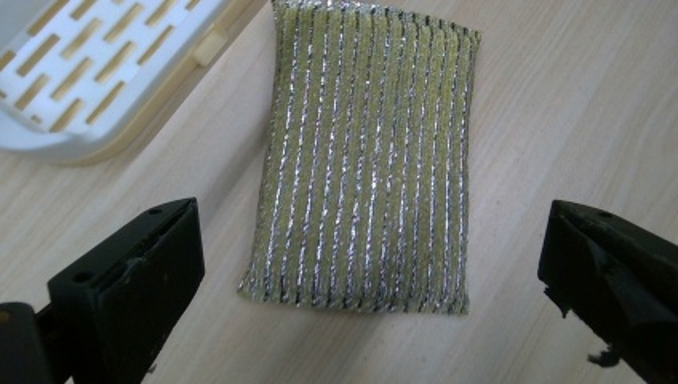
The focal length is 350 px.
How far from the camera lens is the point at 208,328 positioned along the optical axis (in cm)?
14.4

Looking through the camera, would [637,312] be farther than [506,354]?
No

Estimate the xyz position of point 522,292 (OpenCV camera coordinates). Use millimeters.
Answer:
(81, 44, 153)

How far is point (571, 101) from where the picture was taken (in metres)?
0.17

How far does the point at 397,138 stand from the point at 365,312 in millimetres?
78

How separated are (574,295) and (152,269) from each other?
0.09 meters

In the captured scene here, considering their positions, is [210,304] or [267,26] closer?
[210,304]

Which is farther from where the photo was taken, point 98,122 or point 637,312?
point 98,122

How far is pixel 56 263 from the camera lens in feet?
0.47

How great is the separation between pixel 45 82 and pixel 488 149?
7.57 inches

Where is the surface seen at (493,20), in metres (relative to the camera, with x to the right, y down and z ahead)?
(0.076, -0.085, 0.170)

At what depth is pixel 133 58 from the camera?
146mm

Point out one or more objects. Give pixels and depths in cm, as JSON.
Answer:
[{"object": "white slotted tray", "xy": [88, 72], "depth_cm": 14.4}]

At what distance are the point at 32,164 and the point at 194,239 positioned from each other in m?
0.12

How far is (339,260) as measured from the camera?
0.15 m

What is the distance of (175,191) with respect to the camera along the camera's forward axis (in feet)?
0.49

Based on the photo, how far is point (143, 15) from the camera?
15.0 centimetres

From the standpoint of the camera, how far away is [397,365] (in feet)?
0.48
